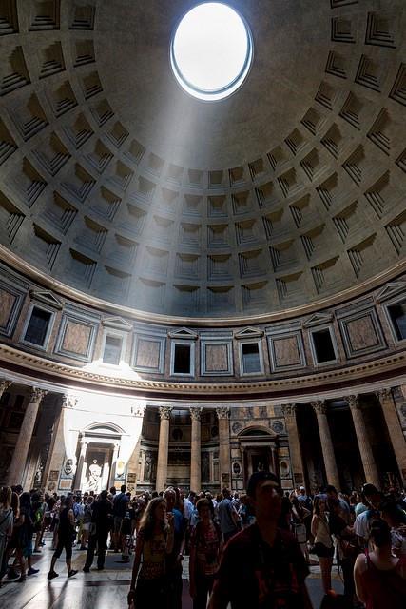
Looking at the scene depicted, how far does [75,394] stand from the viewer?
20.1m

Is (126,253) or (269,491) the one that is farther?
(126,253)

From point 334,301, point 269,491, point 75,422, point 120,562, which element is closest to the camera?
point 269,491

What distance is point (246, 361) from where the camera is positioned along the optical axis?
24.7 meters

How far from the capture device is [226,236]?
91.5 ft

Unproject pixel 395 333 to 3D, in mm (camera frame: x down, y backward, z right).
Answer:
(1773, -19875, 11740)

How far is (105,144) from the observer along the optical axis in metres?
23.4

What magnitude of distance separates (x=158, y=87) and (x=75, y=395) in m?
21.4

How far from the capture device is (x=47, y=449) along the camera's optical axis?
22.9m

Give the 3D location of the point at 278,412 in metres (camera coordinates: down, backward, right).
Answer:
(7.28, -21.92, 5.06)

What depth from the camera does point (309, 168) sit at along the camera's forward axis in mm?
24688

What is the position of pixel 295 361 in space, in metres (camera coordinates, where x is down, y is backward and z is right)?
(4.05, -23.25, 6.60)

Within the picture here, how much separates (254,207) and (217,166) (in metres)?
4.44

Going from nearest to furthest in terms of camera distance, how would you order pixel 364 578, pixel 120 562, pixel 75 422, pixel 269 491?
pixel 269 491 < pixel 364 578 < pixel 120 562 < pixel 75 422

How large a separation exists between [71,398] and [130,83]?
20.9m

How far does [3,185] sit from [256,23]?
18.5 metres

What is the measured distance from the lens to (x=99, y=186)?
24.4 m

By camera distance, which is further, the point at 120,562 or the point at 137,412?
the point at 137,412

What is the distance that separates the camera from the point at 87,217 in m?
24.3

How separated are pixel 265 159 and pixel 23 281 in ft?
64.1

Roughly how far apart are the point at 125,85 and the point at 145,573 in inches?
1011

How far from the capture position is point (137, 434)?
2081 centimetres
